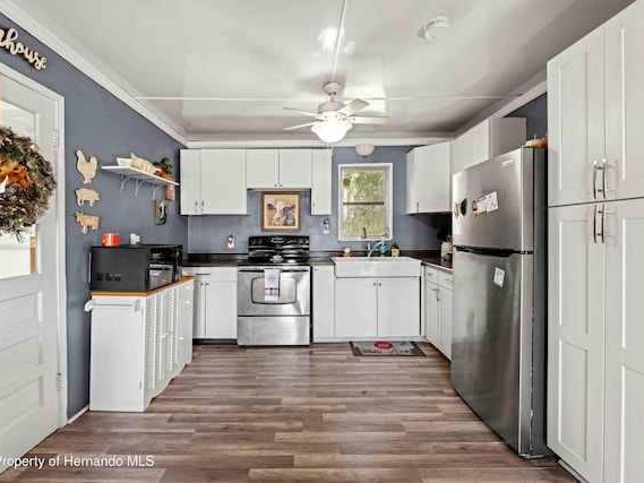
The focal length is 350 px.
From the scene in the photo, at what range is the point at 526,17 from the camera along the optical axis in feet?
6.93

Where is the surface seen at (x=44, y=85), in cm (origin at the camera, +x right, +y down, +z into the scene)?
(-167, -94, 208)

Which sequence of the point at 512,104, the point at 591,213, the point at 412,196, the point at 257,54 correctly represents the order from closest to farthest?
the point at 591,213 < the point at 257,54 < the point at 512,104 < the point at 412,196

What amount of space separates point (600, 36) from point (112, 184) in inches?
126

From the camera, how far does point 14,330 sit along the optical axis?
187 cm

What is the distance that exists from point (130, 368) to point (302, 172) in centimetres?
281

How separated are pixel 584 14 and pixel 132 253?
10.5 ft

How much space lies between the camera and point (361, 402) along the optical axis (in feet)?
8.63

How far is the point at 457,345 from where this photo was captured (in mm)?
2755

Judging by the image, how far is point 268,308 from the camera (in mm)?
3886

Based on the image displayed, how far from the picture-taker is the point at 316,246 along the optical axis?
15.3ft

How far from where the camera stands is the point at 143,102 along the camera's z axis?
329 centimetres

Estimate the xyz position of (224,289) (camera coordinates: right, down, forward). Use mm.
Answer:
(-1101, 535, 3956)

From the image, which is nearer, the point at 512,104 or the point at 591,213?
the point at 591,213

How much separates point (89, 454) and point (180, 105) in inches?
117

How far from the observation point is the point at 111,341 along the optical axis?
2414mm

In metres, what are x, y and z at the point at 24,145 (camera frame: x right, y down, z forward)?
(-1.58, -0.51, 1.83)

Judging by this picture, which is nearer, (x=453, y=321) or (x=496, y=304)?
(x=496, y=304)

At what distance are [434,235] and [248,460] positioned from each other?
3.58 metres

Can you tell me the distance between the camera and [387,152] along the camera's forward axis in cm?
463

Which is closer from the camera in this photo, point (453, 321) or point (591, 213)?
point (591, 213)

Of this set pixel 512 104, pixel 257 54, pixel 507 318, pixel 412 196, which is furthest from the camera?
pixel 412 196

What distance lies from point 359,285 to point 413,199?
1249 millimetres
